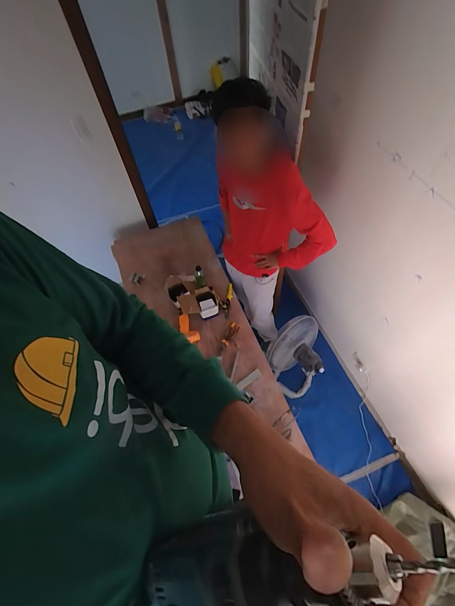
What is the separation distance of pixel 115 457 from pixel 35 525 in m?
0.088

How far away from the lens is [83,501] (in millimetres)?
224

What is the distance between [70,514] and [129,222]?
2.029 metres

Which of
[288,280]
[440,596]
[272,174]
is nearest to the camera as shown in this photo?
[272,174]

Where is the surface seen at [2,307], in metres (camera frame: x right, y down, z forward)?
(-0.158, 0.003, 0.207)

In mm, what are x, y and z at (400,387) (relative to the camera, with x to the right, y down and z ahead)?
(949, 464, 1610)

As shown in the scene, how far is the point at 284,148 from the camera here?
0.915 meters

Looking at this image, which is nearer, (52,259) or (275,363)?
(52,259)

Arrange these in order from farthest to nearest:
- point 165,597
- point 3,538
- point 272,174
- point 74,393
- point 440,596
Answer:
point 440,596
point 272,174
point 165,597
point 74,393
point 3,538

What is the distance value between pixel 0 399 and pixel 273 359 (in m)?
1.783

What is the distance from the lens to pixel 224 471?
1.419ft

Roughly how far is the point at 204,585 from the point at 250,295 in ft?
4.732

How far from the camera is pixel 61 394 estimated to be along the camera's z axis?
0.222 m

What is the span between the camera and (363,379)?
1814mm

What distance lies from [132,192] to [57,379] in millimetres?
2035

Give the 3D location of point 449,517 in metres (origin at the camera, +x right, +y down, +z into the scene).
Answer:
(1.114, 1.079, 1.479)

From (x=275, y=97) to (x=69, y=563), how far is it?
1.454 m

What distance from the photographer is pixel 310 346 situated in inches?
70.89

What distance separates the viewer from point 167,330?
0.363m

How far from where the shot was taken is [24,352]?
0.207m

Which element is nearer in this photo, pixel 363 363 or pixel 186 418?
pixel 186 418

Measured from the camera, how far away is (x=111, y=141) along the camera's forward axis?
1.790 metres
